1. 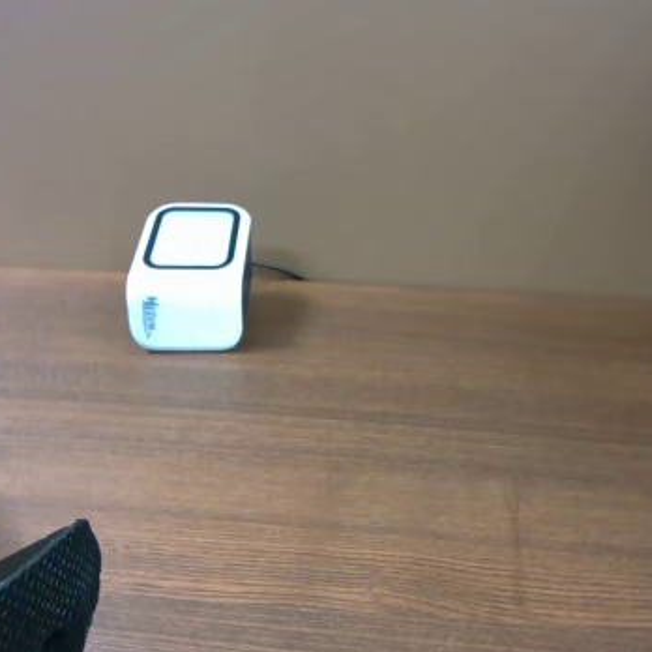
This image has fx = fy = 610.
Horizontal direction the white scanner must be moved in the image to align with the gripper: right.
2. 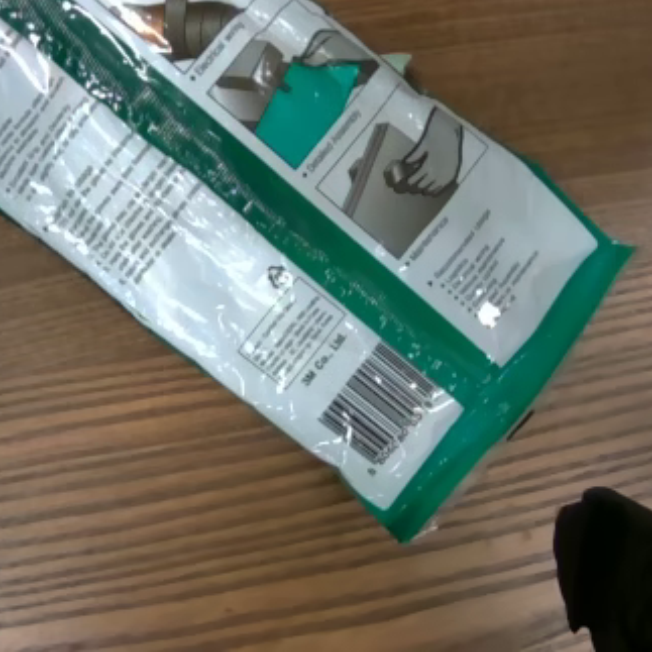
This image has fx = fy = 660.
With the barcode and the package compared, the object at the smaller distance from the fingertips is the barcode.
